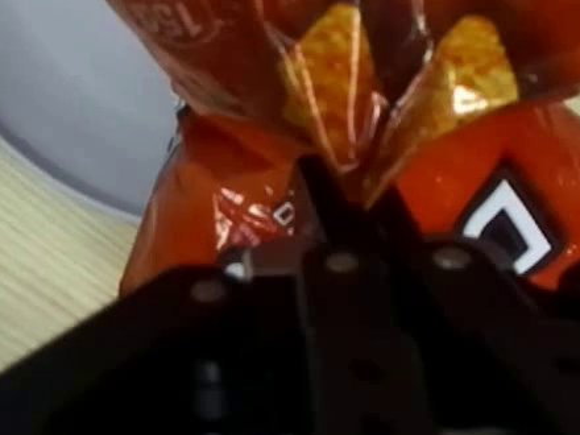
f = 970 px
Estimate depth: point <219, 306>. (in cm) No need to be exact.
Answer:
12 cm
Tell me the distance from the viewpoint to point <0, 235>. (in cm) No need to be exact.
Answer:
37 cm
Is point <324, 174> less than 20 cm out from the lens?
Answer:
Yes
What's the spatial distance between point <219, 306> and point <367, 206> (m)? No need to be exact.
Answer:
0.04 m
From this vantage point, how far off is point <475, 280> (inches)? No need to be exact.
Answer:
5 in
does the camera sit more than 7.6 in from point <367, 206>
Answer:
No
